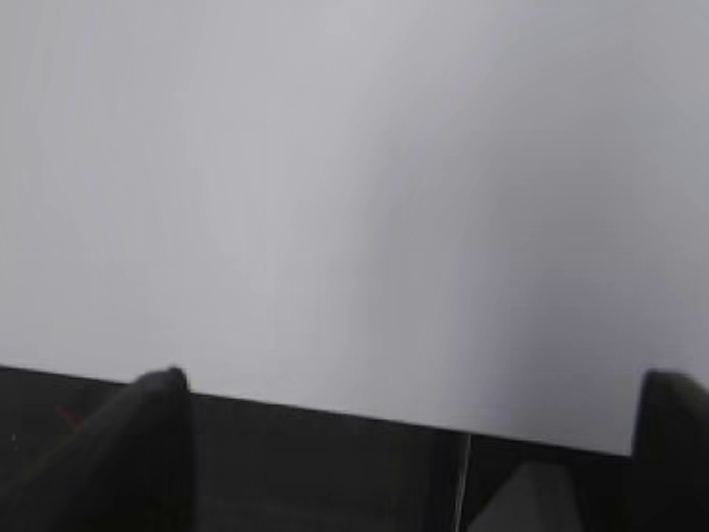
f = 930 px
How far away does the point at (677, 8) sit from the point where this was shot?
Estimated at 11.5 in.
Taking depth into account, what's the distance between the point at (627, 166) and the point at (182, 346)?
Roughly 6.3 in in a straight line.
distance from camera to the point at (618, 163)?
Around 11.8 in.
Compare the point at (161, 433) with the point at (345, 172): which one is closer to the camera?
Should be the point at (161, 433).
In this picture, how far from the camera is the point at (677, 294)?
Around 12.0 in.
